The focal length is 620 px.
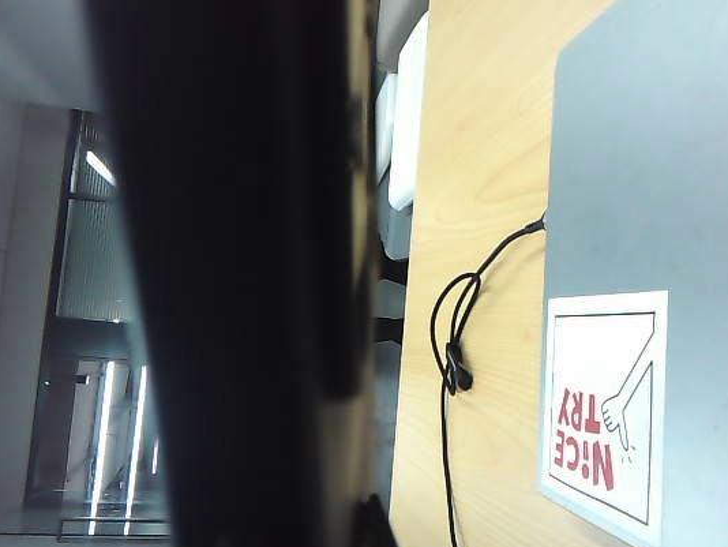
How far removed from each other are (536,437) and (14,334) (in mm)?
4849

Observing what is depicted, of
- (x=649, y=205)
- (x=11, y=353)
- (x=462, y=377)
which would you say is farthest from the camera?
(x=11, y=353)

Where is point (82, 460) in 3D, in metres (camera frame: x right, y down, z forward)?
(-2.002, 1.333, 4.535)

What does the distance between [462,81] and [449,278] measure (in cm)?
18.0

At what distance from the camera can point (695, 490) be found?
196 mm

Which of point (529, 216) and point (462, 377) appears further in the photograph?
point (462, 377)

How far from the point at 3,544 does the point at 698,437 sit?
4.758 m

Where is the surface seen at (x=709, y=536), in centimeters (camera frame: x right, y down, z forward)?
(10.8, 8.2, 18.8)

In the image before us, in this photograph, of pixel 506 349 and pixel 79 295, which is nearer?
pixel 506 349

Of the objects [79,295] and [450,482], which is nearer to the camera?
[450,482]

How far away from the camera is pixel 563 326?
0.951ft

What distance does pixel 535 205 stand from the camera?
0.383 m

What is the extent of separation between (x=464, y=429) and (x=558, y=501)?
19.1cm

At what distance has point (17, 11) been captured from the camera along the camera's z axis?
3.988 meters

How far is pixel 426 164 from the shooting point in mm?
667

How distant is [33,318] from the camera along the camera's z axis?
450.9 cm

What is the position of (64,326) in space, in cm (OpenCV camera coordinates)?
(-213.4, 38.2, 456.9)

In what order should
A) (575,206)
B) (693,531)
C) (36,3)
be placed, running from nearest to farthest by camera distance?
(693,531) < (575,206) < (36,3)

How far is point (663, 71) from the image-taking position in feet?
0.761

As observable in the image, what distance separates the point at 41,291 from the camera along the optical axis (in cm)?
453.5

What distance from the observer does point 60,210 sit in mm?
4611

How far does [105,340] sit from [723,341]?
16.013 feet

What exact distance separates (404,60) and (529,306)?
2.471 meters
